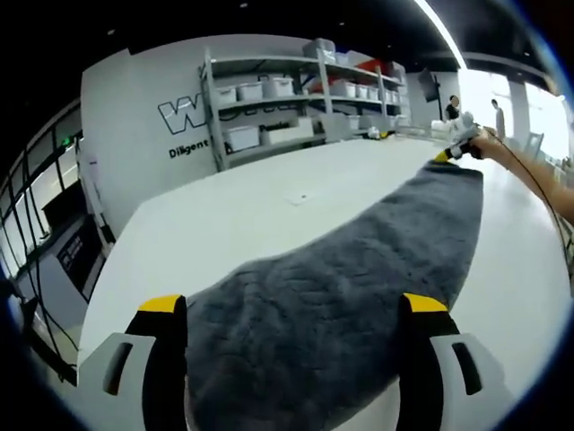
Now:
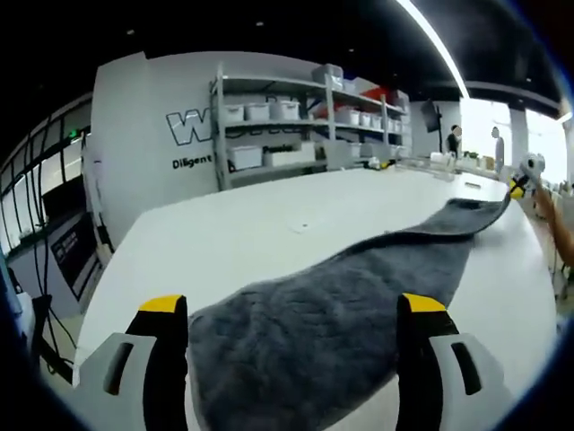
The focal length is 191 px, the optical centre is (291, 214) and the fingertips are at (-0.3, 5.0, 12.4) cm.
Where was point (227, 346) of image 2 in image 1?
[219, 335]
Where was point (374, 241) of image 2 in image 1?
[379, 207]
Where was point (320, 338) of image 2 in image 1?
[323, 320]
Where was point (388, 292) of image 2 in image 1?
[399, 262]
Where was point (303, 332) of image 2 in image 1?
[304, 315]
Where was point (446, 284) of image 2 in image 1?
[461, 252]
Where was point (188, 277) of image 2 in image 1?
[188, 264]
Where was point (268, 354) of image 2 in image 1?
[263, 342]
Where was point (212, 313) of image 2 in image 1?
[204, 298]
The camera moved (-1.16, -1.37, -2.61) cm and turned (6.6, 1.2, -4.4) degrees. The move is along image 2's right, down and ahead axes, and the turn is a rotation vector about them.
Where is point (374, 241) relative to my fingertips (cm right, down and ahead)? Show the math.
In image 1: (379, 207)
Lens distortion: small
With the camera's turn undone = (379, 207) rotated by (-6.6, -1.2, 4.4) degrees = (374, 236)
Disparity in y = 236 - 241 = -5 px, too small to triangulate
Estimated depth ~ 29.5 cm
Right of the camera ~ 13.9 cm
Down from the camera ~ 4.4 cm
Offset = (right, down, depth) - fingertips = (13.9, 4.4, 29.5) - (-0.3, 5.0, 12.4) = (14.2, -0.6, 17.1) cm
Would the fingertips close on that exact spot? no
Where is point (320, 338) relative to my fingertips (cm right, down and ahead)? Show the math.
In image 1: (323, 320)
Lens distortion: too large to triangulate
Estimated depth ~ 15.4 cm
Right of the camera ~ 2.8 cm
Down from the camera ~ 11.8 cm
Offset = (right, down, depth) - fingertips = (2.8, 11.8, 15.4) - (-0.3, 5.0, 12.4) = (3.1, 6.8, 3.0) cm
Would the fingertips close on that exact spot? no
